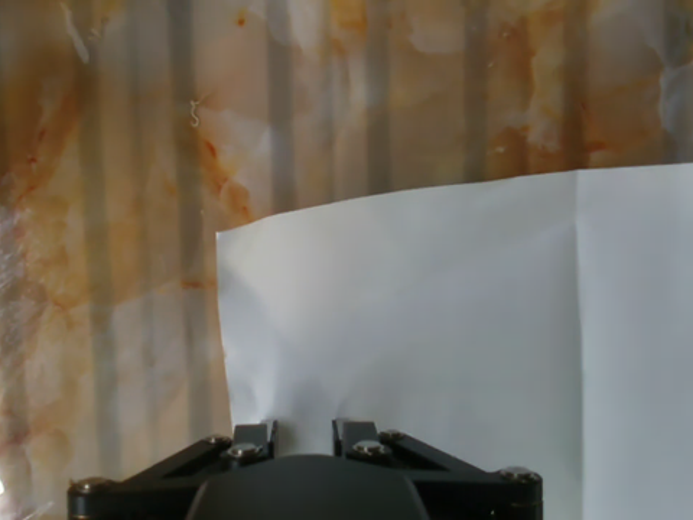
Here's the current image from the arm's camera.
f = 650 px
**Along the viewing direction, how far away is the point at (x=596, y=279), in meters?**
Estimated at 0.274 meters.

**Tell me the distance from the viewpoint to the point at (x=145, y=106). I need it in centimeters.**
It's about 26.4 centimeters away.

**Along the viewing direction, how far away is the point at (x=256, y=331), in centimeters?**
Around 25.9 centimeters.

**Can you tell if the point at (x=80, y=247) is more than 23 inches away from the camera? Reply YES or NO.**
NO.

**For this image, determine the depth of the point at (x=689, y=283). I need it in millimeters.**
I'd say 274 millimeters.

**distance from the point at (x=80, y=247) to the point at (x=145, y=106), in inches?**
My estimate is 2.6 inches.

